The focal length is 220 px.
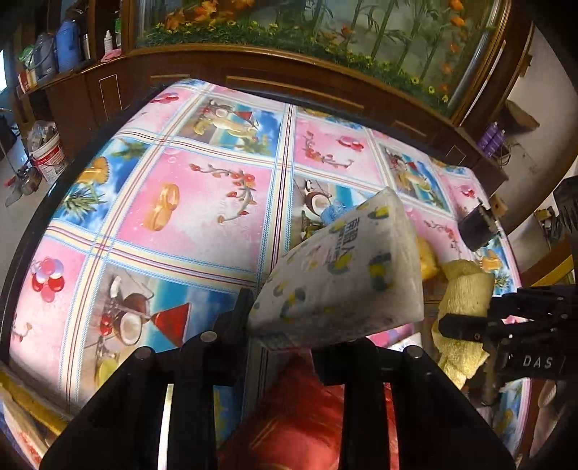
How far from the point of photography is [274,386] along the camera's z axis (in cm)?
12.0

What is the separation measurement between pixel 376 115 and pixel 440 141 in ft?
1.538

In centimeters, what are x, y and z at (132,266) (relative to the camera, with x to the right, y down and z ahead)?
(-11.6, 2.4, 15.0)

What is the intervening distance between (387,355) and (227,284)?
124 mm

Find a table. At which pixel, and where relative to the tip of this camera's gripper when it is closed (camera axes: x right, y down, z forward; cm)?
(202, 202), offset (-7.0, -6.7, 6.8)

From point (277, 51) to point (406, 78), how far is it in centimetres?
66.5

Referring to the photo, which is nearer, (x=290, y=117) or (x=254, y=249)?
(x=254, y=249)

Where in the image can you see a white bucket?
(50, 159)

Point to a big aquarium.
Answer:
(325,32)

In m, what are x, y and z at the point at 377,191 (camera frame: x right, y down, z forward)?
(0.129, -0.060, 0.264)

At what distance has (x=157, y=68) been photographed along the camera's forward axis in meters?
0.735

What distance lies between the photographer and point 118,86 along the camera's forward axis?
2.408 ft

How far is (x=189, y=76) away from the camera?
0.805 metres

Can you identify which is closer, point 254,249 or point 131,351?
point 131,351

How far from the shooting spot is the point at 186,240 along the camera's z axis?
17.5cm

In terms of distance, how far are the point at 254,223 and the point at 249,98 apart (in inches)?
10.53

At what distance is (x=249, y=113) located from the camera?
11.84 inches

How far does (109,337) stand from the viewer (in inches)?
4.62

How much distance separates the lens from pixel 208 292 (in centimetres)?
15.7

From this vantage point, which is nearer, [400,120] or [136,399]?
[136,399]
